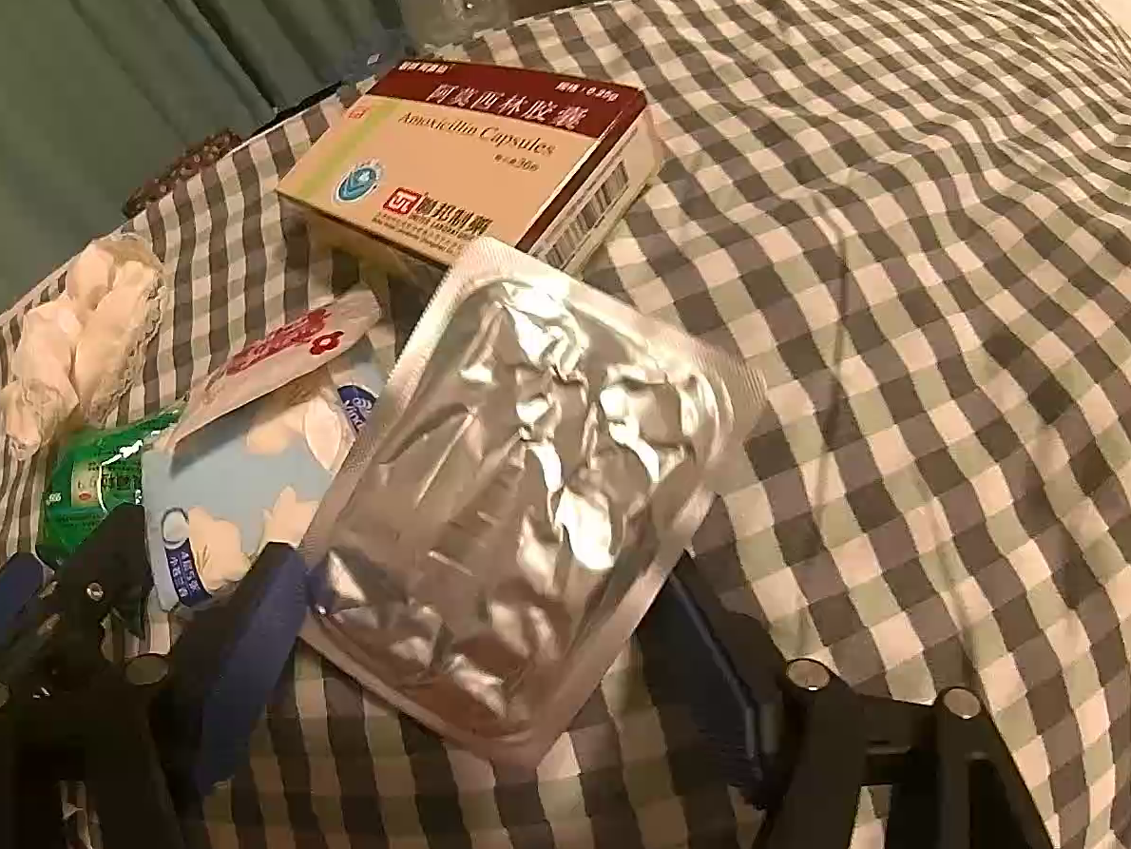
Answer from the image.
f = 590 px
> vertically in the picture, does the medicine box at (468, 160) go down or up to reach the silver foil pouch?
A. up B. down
B. down
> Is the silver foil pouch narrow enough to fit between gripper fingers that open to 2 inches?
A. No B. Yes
A. No
